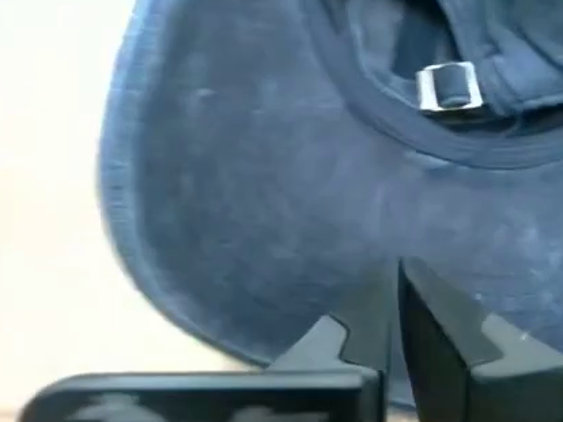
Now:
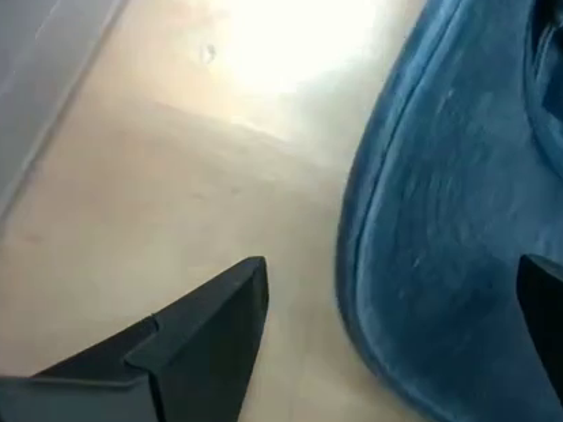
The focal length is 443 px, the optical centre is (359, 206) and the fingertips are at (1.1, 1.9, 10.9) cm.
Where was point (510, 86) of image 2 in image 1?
[303, 65]
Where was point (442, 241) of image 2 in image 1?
[258, 222]
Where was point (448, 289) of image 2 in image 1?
[280, 259]
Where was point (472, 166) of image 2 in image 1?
[274, 149]
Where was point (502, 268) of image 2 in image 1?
[340, 232]
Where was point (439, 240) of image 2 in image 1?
[253, 221]
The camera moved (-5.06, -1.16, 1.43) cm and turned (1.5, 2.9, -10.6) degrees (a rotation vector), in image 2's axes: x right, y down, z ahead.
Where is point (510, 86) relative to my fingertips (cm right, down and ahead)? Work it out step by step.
In image 1: (303, 65)
Lens distortion: small
Corrected for the turn = (303, 65) rotated by (-1.5, -2.9, 10.6) degrees = (307, 67)
Shift in x = 307 − 510 = -203 px
Pixels from centre = 307 − 359 = -52 px
Depth = (focal length × move right − pixels from centre × move ahead) / shift = (443 × (-5.06) − (-52) × 1.43) / (-203) = (-2241.58 − (-74.36)) / (-203) = -2167.22 / (-203) = 10.7 cm
Right of the camera = (x − centre x) × depth / focal length = (510 − 359) × 10.7 / 443 = 3.6 cm
Down from the camera = (y − centre y) × depth / focal length = (86 − 206) × 10.7 / 443 = -2.9 cm
From the fingertips = (right, down, depth) − fingertips = (3.6, -2.9, 10.7) − (1.1, 1.9, 10.9) = (2.5, -4.8, -0.2) cm
Between the fingers? no
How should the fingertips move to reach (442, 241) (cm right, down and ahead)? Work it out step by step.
In image 1: (258, 222)
Lens distortion: small
Corrected for the turn = (258, 222) rotated by (-1.5, -2.9, 10.6) degrees = (232, 213)
Shift in x = 232 − 442 = -210 px
Pixels from centre = 232 − 359 = -127 px
Depth = (focal length × move right − pixels from centre × move ahead) / shift = (443 × (-5.06) − (-127) × 1.43) / (-210) = (-2241.58 − (-181.61)) / (-210) = -2059.97 / (-210) = 9.8 cm
Right of the camera = (x − centre x) × depth / focal length = (442 − 359) × 9.8 / 443 = 1.8 cm
Down from the camera = (y − centre y) × depth / focal length = (241 − 206) × 9.8 / 443 = 0.8 cm
From the fingertips = (right, down, depth) − fingertips = (1.8, 0.8, 9.8) − (1.1, 1.9, 10.9) = (0.7, -1.1, -1.1) cm
Between the fingers? maybe
